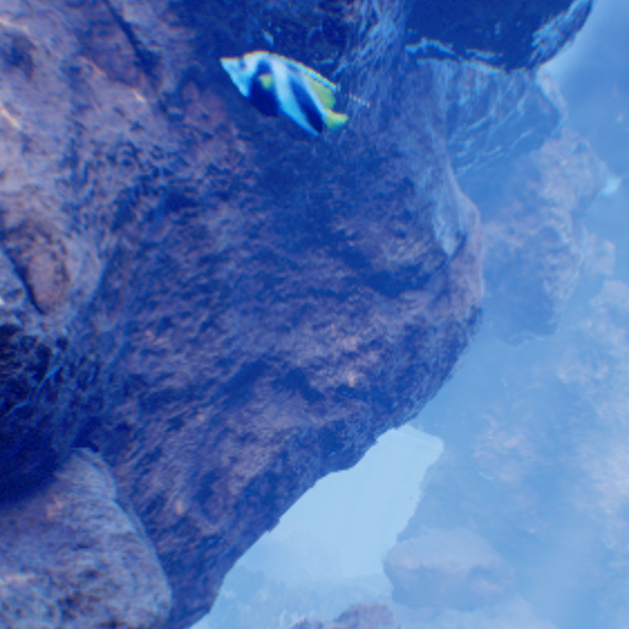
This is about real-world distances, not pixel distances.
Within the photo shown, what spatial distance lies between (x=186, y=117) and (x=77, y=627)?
4.07 meters

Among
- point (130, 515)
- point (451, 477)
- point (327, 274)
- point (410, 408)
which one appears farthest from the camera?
point (451, 477)

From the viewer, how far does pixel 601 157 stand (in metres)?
14.5

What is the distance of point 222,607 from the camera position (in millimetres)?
20332

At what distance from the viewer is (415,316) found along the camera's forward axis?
809cm

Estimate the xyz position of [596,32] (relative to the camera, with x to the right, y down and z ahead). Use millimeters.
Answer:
(4347, -4143, 11757)

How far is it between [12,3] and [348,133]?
293 centimetres

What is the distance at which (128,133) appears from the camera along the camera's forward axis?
5.65 meters

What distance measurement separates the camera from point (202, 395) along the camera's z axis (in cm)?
674

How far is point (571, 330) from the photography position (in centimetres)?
1822

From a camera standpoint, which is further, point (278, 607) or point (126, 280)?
point (278, 607)

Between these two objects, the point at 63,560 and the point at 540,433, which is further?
the point at 540,433

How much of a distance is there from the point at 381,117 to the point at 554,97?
6.17 meters

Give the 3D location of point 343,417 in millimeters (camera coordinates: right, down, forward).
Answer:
(343, 1215, 8011)

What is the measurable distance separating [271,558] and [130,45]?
3140cm

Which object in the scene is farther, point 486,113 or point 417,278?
point 486,113

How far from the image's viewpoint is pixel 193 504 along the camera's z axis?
6.77 m

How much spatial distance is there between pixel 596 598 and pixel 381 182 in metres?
16.0

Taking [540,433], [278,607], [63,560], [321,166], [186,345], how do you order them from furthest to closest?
[278,607] > [540,433] > [321,166] > [186,345] > [63,560]

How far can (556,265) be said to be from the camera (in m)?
13.5

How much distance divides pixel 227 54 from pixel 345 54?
0.97 meters

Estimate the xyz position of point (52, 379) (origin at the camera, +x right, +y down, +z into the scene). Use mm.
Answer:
(-1577, 434, 4428)

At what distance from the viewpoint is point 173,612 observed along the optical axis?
6968 mm
